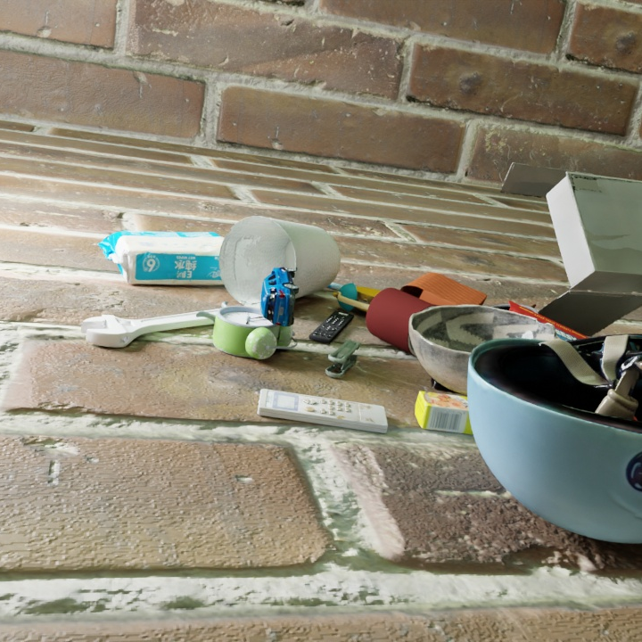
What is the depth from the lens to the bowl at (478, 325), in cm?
94.8
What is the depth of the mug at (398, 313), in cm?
112.8
